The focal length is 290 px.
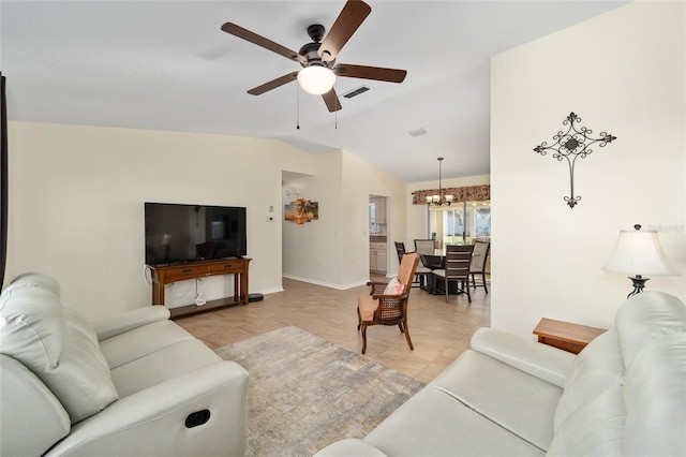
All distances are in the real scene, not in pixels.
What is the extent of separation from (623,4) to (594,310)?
2282mm

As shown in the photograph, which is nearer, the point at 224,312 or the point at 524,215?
the point at 524,215

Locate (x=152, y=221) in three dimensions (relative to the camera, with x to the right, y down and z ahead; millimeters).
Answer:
(-2586, -95, 3893)

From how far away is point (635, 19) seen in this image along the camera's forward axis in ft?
6.78

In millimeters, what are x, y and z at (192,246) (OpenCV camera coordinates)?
(-2220, 261, 4223)

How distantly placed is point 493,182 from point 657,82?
1218 millimetres

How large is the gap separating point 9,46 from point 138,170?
2.11 meters

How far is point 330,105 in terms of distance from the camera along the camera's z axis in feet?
8.71

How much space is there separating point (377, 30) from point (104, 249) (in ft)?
13.6

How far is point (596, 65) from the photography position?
221cm

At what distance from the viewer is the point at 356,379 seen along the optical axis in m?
2.39

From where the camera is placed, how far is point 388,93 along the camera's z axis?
11.8 feet

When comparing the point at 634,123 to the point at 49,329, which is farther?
the point at 634,123

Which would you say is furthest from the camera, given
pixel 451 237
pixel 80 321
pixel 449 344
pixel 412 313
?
pixel 451 237

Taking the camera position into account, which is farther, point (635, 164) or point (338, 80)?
point (338, 80)

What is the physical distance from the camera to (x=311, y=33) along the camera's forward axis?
7.06 ft

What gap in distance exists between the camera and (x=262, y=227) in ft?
17.3

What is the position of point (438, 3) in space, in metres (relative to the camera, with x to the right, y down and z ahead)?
(0.68, -1.59, 2.02)

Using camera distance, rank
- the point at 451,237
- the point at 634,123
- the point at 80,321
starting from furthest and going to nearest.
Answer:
the point at 451,237
the point at 634,123
the point at 80,321

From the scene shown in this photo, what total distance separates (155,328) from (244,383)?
1263 mm

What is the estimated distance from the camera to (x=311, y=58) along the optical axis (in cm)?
200

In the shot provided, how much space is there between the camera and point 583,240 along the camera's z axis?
7.57ft

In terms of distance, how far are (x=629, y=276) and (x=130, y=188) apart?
5394mm
